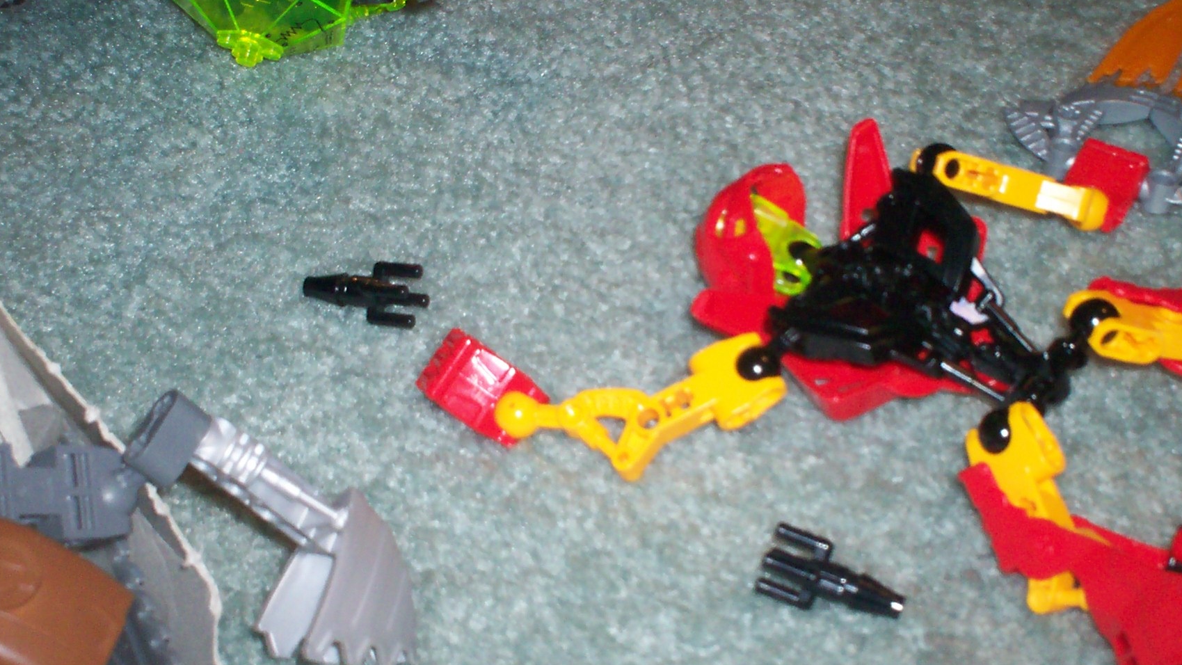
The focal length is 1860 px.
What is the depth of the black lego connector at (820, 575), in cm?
37.0
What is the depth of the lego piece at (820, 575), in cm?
37.0
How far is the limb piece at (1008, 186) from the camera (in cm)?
43.7
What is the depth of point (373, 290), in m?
0.467
